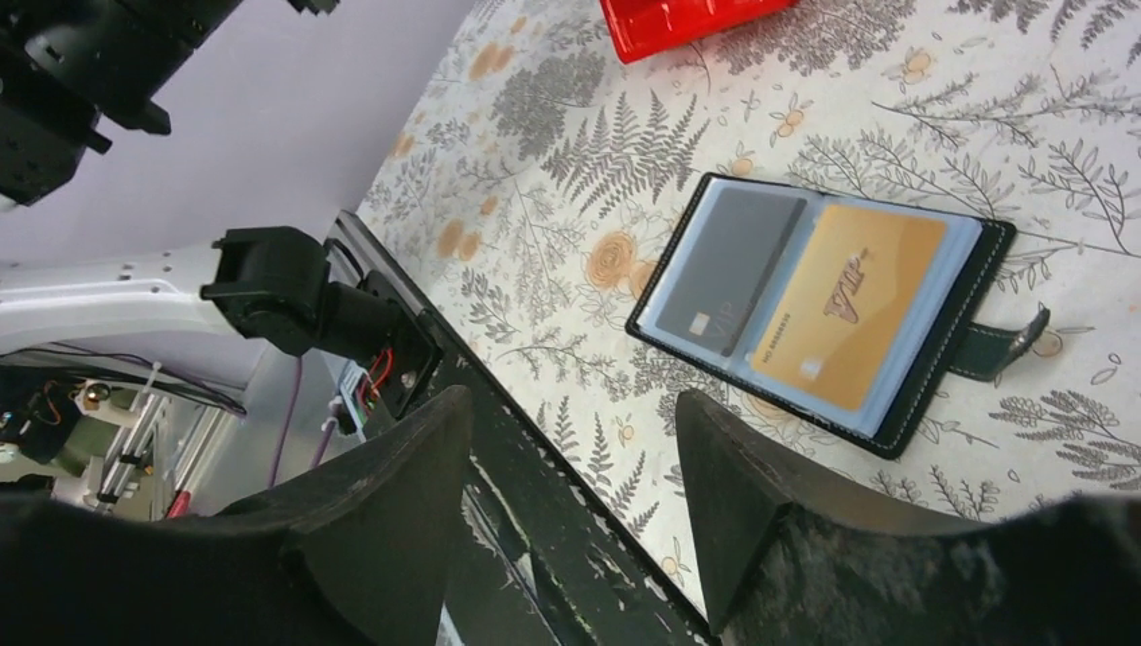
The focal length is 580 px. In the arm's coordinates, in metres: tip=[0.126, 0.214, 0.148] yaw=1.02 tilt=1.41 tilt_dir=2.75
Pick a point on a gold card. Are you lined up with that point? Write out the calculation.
Gold card: at (869, 252)
Going straight down, the gripper lands at: (812, 486)
Error right in the picture ≈ 0.047 m
Error up in the picture ≈ 0.091 m
Picture right, in the arm's axes = (cos(yaw), sin(yaw)) = (cos(1.02), sin(1.02)) = (0.523, 0.852)
Picture up, in the arm's axes = (-sin(yaw), cos(yaw)) = (-0.852, 0.523)
Move = error right · picture right + error up · picture up = 0.047 · (0.523, 0.852) + 0.091 · (-0.852, 0.523) = (-0.053, 0.088) m
New position = tip + move = (0.126, 0.214) + (-0.053, 0.088) = (0.073, 0.302) m
Length of the move = √((-0.053)² + 0.088²) = 0.103 m
Lined up (within 0.02 m)? 0.103 ≥ 0.02, so no
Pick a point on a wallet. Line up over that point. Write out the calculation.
Wallet: at (814, 292)
Going straight down, the gripper lands at: (812, 486)
Error right in the picture ≈ 0.021 m
Error up in the picture ≈ 0.081 m
Picture right, in the arm's axes = (cos(yaw), sin(yaw)) = (cos(1.02), sin(1.02)) = (0.523, 0.852)
Picture up, in the arm's axes = (-sin(yaw), cos(yaw)) = (-0.852, 0.523)
Move = error right · picture right + error up · picture up = 0.021 · (0.523, 0.852) + 0.081 · (-0.852, 0.523) = (-0.058, 0.060) m
New position = tip + move = (0.126, 0.214) + (-0.058, 0.060) = (0.068, 0.274) m
Length of the move = √((-0.058)² + 0.060²) = 0.083 m
Lined up already (within 0.02 m)? 0.083 ≥ 0.02, so no
